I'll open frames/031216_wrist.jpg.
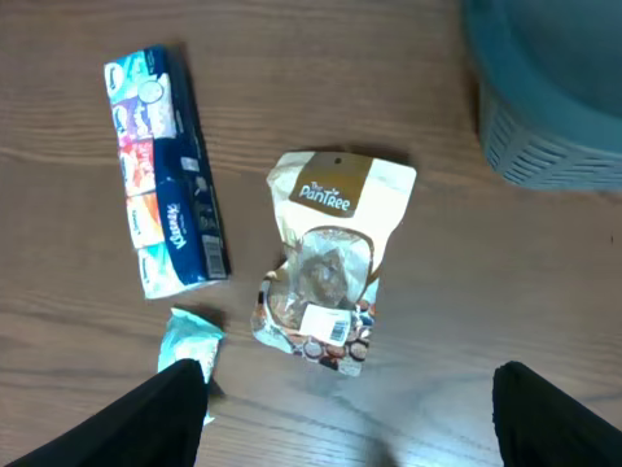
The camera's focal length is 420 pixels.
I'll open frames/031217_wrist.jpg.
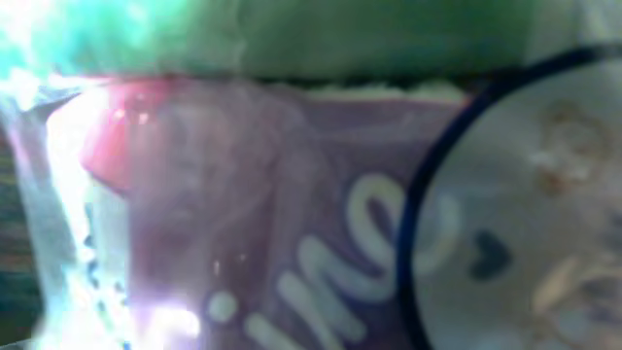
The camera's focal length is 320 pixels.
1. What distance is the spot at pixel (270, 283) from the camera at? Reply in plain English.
Close to 8.6 cm.
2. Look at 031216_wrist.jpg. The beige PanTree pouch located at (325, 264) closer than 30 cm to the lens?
Nope.
